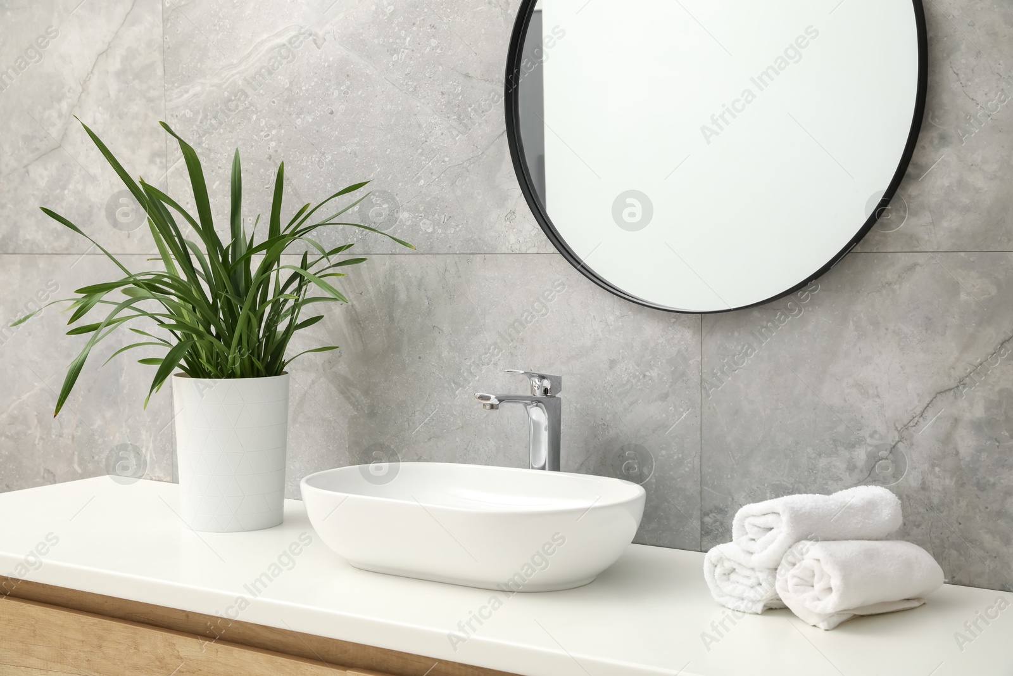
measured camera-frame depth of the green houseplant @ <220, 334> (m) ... 2.04
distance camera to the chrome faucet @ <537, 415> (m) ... 1.95
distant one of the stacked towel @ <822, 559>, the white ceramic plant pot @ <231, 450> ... white ceramic plant pot
